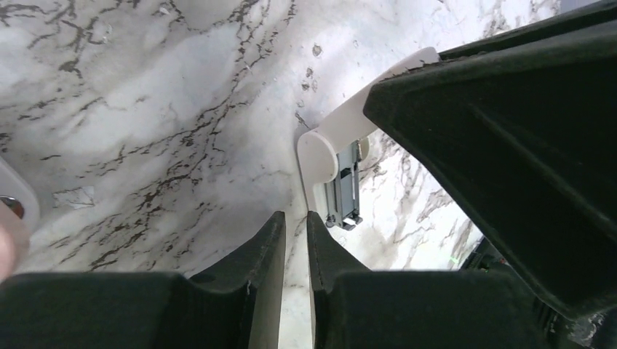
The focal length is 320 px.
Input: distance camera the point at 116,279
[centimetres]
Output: Approximately 3.4 cm.
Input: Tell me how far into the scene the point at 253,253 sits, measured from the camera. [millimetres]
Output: 93 mm or so.
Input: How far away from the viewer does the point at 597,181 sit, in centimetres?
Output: It's roughly 6.6 cm from the lens.
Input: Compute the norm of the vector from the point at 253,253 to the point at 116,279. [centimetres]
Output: Around 6.0 cm, point to point.
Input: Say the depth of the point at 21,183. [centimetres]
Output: 9.6 cm.
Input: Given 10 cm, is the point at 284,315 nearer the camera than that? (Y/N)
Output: N
